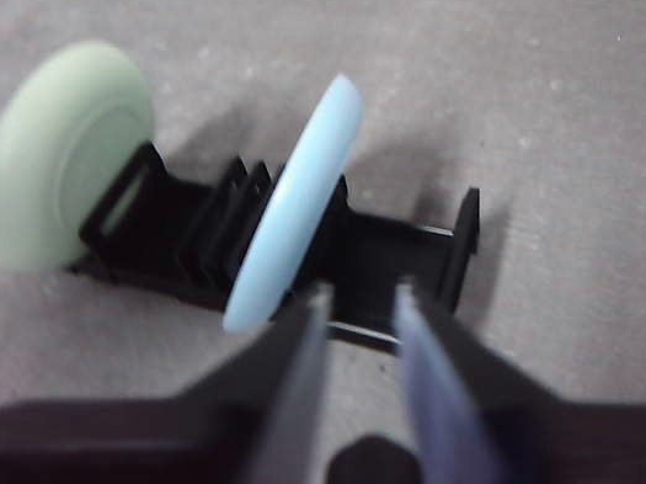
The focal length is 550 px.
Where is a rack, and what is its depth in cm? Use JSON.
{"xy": [418, 250], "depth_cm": 47.3}
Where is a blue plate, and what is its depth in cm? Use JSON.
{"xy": [294, 214], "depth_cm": 31.3}
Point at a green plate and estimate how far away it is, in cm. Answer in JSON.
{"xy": [60, 169], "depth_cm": 40.6}
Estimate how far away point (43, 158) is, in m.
0.388
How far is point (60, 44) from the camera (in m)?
0.754
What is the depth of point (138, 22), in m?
0.760
